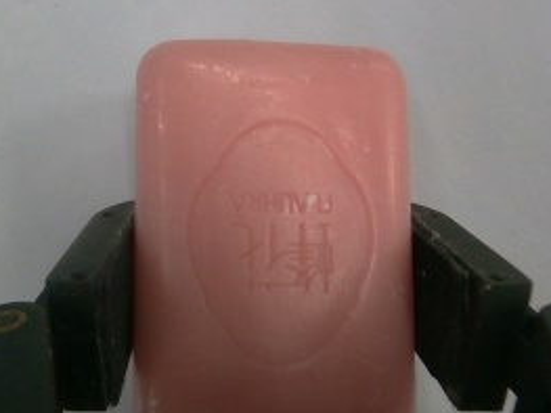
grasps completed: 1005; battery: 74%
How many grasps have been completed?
1005 grasps have been completed.
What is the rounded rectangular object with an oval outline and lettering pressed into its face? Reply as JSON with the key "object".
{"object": "bar of soap"}
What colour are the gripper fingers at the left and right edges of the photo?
The gripper fingers are black.
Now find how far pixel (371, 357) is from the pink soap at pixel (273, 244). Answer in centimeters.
2.7
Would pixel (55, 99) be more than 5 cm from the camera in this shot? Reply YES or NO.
YES.
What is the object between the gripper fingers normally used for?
It is normally used for washing hands or the body.
